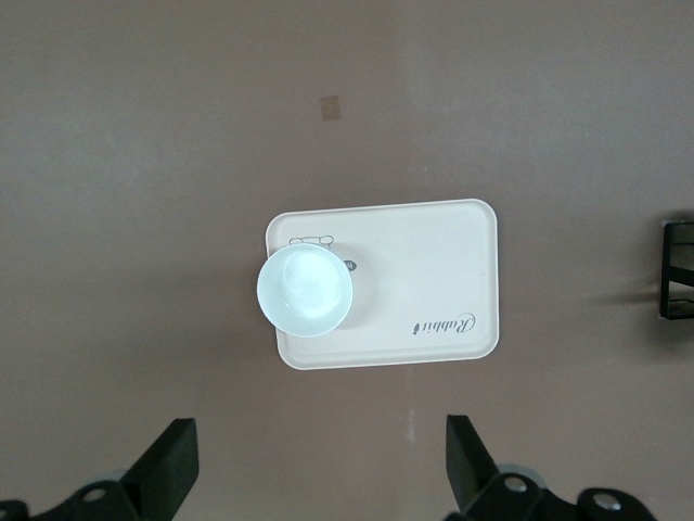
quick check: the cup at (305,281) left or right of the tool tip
left

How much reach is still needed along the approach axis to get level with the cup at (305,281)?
15.7 in

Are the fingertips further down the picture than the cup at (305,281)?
yes

